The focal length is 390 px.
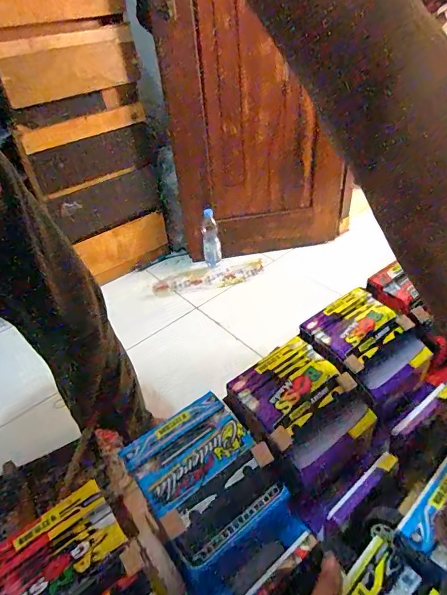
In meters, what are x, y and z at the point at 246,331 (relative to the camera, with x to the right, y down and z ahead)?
(0.078, 0.115, 1.330)

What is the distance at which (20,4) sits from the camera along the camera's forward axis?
0.949m

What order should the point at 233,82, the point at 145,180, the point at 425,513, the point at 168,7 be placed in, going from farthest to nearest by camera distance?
the point at 145,180 > the point at 233,82 > the point at 168,7 > the point at 425,513

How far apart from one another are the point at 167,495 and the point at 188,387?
32.31 inches

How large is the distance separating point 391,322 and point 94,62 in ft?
3.366

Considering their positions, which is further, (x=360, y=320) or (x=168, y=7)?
(x=168, y=7)

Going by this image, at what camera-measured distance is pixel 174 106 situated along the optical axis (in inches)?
48.16

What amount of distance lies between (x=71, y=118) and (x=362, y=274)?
1.120 meters

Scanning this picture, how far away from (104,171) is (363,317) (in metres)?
0.980

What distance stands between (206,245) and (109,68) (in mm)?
645

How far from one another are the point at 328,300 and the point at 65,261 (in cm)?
100.5

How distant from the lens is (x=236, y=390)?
1.718 ft

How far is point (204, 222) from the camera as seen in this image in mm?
1434

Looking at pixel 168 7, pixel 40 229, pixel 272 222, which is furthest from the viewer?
pixel 272 222

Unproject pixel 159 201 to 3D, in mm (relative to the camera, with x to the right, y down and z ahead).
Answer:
(-232, -348, 1424)

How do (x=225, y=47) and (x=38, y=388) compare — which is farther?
(x=38, y=388)

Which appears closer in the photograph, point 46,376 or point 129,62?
point 129,62

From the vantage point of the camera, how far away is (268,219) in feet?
5.009

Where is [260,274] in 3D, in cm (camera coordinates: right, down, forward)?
(14.0, -8.5, 147.7)

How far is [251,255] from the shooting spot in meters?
1.540

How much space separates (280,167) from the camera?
1376 mm

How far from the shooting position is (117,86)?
45.58 inches

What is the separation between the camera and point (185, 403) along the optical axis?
1.217 metres
